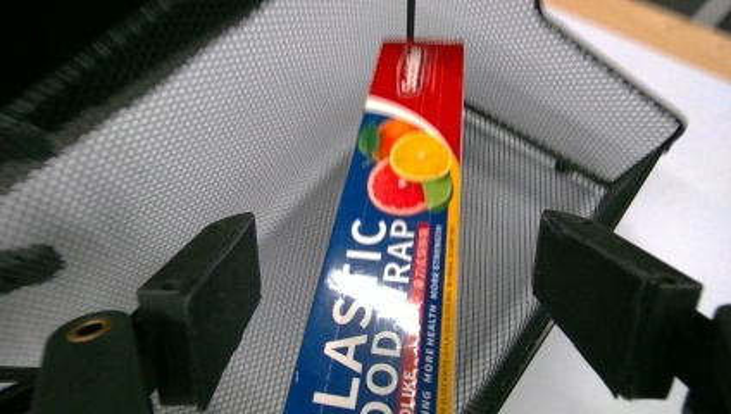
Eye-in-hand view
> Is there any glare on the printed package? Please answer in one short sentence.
Yes, a bright reflection is visible over part of the printed lettering.
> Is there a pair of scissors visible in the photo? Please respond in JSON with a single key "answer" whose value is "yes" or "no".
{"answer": "no"}
> What's the distance to the box at [407, 163] from the camera position? (Unit: millimeters) Tell me briefly.
Somewhere near 174 millimeters.
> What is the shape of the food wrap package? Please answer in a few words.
A long rectangular box
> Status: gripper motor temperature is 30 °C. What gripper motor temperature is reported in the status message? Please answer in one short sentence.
The reported gripper motor temperature is 30 °C.
